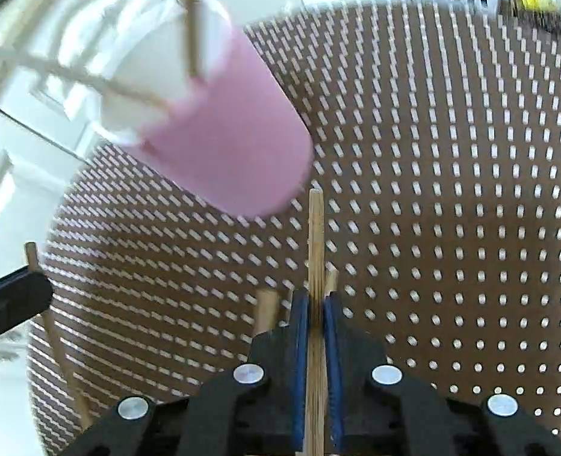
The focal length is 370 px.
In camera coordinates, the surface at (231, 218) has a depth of 23.8 centimetres.
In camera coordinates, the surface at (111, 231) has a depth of 28.0 centimetres.
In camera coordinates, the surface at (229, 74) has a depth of 13.8 centimetres.
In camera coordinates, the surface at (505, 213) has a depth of 17.3 centimetres.
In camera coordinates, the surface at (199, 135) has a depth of 14.9 centimetres.
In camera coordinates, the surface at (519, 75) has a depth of 18.7 centimetres.
